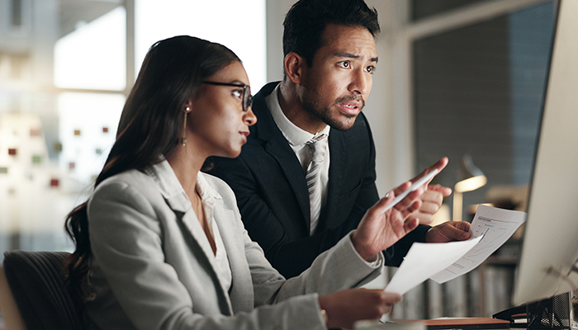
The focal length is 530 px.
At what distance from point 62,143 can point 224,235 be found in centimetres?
366

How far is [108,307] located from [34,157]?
377 centimetres

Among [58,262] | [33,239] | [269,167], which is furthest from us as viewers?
[33,239]

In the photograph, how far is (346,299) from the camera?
0.89 meters

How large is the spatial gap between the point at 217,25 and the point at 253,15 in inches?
14.8

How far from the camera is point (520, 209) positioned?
4242 mm

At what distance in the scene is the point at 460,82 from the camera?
16.6 ft

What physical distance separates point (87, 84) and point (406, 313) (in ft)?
11.7

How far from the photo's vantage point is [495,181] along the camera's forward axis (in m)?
4.81

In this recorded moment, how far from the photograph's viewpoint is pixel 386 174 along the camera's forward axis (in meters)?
5.44

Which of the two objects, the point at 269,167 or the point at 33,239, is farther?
the point at 33,239

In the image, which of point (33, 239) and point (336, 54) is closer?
point (336, 54)

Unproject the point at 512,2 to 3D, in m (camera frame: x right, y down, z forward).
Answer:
(1.93, -1.40, 4.55)

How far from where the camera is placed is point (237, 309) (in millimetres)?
1229

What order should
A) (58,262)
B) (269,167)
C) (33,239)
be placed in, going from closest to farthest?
(58,262) → (269,167) → (33,239)

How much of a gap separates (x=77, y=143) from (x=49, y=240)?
2.75 feet

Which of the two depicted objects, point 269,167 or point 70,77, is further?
point 70,77

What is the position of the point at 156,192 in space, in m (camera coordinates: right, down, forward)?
(-0.27, 0.06, 1.06)

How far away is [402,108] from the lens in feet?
17.9

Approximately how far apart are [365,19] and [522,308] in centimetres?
108

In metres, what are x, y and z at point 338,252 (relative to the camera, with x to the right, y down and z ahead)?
(0.11, 0.19, 1.14)

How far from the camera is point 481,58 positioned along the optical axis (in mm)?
4883

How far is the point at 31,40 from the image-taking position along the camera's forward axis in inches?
175
